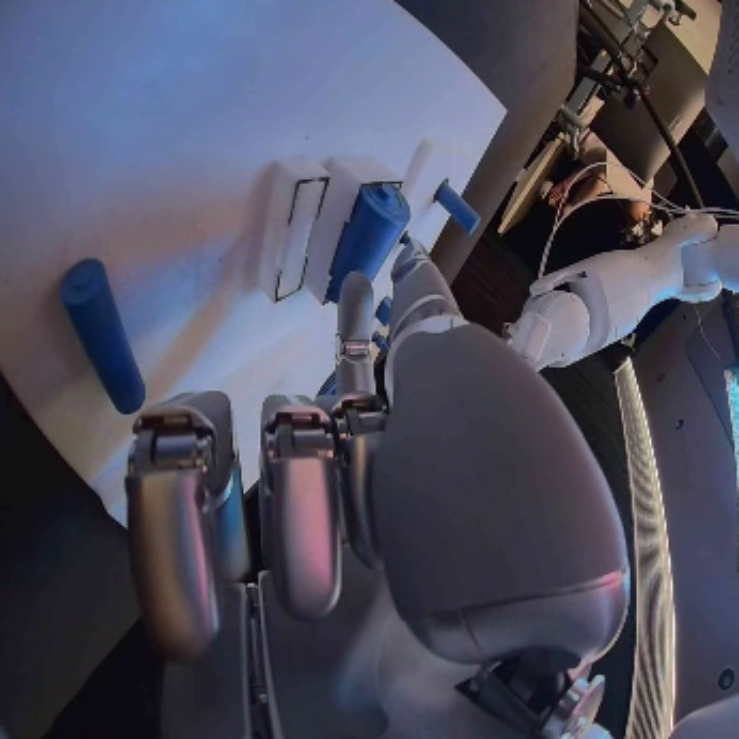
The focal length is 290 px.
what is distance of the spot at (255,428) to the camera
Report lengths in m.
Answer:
0.25
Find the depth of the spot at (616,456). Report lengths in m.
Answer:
1.79
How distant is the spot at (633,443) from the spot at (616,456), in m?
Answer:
0.35
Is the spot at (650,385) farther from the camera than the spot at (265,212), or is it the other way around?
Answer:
spot at (650,385)
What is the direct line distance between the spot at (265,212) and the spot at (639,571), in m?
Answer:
2.49
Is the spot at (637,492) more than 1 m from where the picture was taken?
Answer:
Yep
